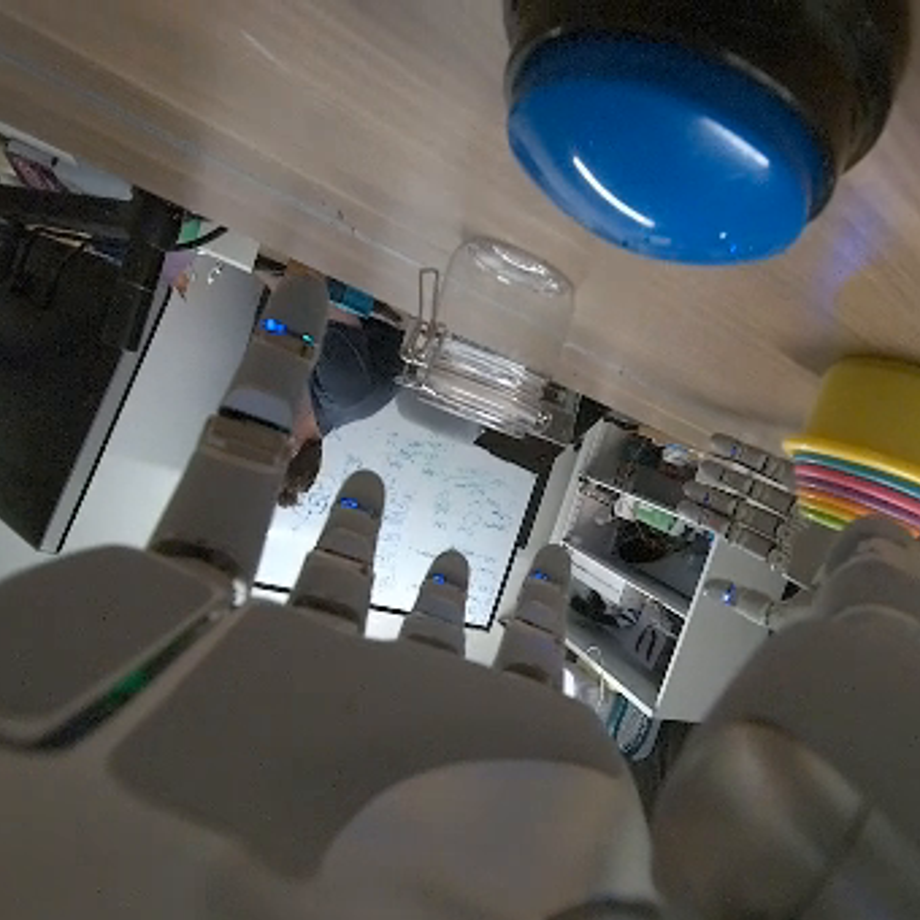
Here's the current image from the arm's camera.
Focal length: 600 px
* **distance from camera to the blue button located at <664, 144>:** 0.121 m
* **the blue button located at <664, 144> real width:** 0.045 m
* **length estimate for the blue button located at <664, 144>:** 0.066 m
